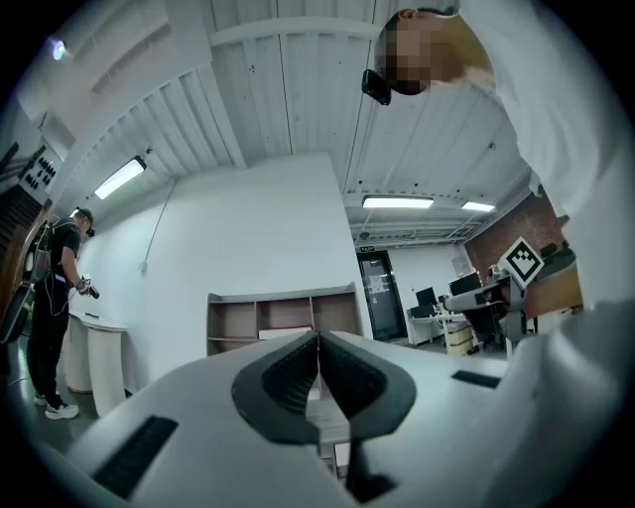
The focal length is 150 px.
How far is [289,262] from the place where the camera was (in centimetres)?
101.9

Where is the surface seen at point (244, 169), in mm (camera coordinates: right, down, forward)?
(-838, -986, 1479)

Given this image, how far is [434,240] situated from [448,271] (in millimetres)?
985

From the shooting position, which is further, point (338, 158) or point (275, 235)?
point (338, 158)

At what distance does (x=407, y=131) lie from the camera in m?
1.36

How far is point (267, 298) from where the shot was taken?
0.80m

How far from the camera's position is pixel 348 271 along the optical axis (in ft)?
3.24

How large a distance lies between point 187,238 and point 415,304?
4163 mm

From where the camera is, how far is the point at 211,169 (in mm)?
1562

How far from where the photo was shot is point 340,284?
95.2 cm

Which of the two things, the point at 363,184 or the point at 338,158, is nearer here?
the point at 338,158

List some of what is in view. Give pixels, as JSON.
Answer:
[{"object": "pale slab", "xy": [286, 332]}]

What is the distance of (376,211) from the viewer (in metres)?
2.63

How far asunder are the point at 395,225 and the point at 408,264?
124.1 cm

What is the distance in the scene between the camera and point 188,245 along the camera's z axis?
42.92 inches

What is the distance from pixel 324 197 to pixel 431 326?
11.576 feet

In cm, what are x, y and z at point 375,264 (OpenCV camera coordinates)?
(141.3, 23.5, 350.4)

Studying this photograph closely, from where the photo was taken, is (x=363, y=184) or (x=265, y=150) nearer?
(x=265, y=150)
